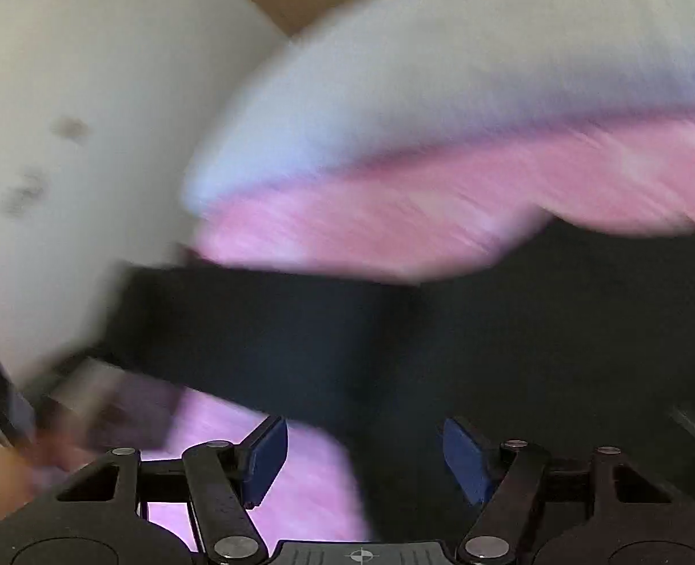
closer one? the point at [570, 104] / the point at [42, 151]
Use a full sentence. Of the point at [570, 104] and the point at [42, 151], the camera is closer to the point at [570, 104].
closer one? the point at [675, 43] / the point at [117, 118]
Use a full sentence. Of the point at [675, 43] and the point at [117, 118], the camera is closer to the point at [675, 43].
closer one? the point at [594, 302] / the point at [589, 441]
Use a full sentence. Of the point at [594, 302] and the point at [589, 441], the camera is closer to the point at [589, 441].
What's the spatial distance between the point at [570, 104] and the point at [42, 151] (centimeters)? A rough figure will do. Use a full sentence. The point at [570, 104] and the point at [42, 151] sit about 168 cm from each other.
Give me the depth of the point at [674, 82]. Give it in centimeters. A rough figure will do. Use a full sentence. The depth of the point at [674, 82] is 34 cm.
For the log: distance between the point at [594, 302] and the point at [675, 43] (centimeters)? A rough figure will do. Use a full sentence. The real-world distance between the point at [594, 302] and the point at [675, 43] is approximately 32 cm.
